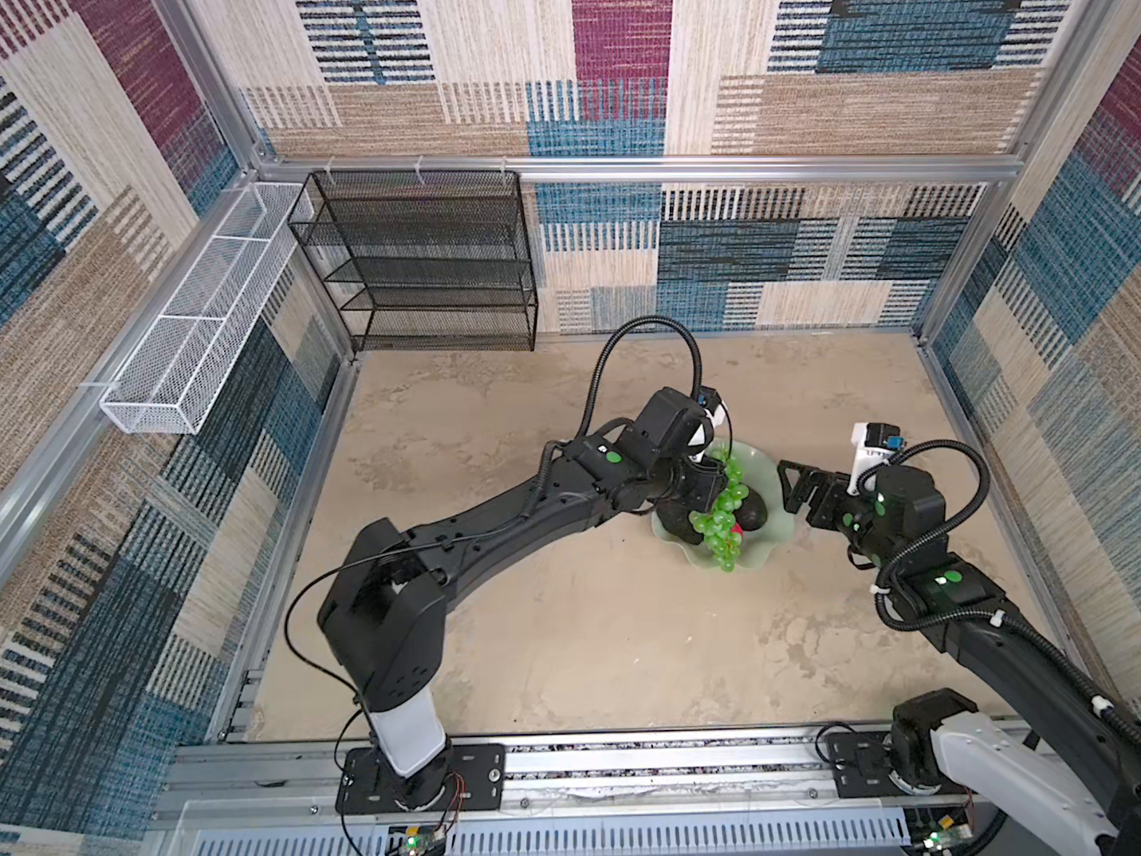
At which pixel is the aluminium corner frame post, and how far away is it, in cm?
(968, 270), 112.4 cm
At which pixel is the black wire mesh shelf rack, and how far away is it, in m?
(411, 260), 1.123 m
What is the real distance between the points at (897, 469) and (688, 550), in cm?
33.8
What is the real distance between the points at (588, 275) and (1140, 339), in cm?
83.6
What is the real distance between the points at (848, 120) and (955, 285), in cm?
42.9
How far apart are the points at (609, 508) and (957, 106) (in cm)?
82.3
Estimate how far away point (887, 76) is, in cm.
87.9
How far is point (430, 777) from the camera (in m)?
0.65
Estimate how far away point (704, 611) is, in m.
0.88
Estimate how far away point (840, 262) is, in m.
1.15
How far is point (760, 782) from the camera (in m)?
0.75
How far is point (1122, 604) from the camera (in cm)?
80.3
